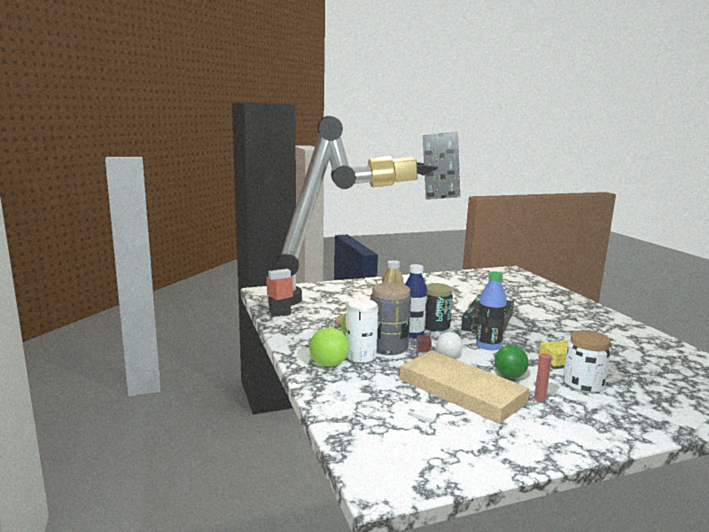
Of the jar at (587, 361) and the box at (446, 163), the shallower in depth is the jar.
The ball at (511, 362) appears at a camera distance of 42.4 inches.
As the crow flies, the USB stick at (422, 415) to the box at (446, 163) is 28.4 inches.
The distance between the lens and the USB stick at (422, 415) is 37.5 inches.
